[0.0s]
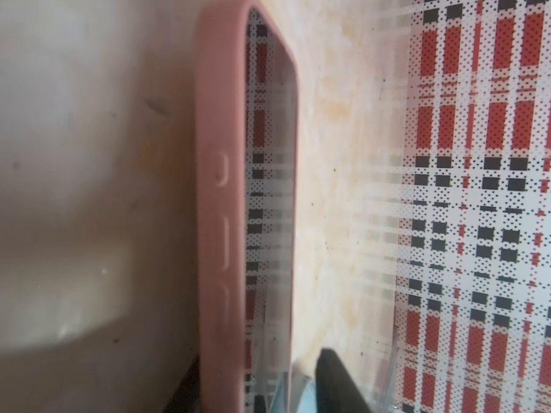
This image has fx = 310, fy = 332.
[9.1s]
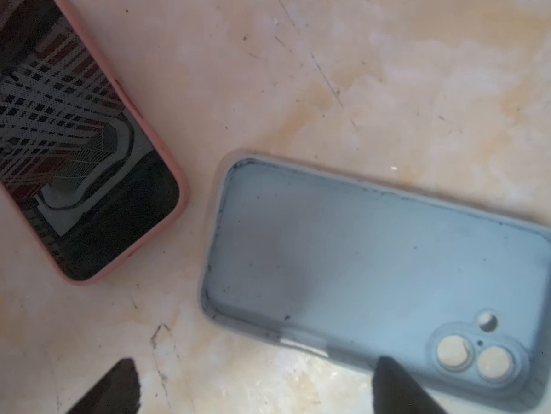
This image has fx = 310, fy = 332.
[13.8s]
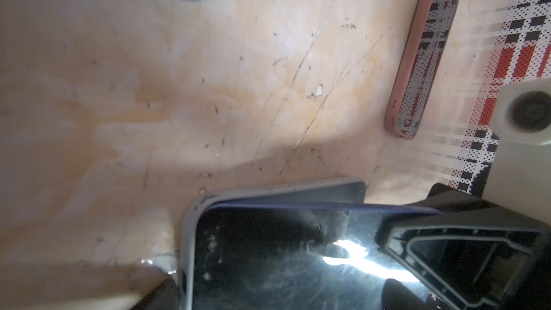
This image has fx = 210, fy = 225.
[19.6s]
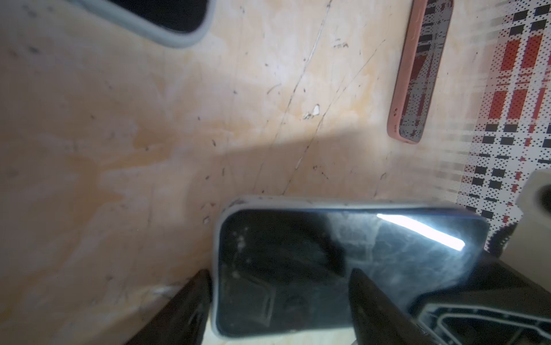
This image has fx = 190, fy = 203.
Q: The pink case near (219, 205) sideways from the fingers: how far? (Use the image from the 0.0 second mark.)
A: left: 0.8 centimetres
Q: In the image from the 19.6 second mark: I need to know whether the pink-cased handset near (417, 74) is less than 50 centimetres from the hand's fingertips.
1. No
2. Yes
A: 2
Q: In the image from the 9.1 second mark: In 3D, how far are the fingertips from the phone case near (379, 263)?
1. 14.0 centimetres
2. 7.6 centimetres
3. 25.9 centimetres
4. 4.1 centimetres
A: 2
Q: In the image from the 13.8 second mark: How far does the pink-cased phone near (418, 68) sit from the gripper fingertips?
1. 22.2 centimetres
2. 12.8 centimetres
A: 1
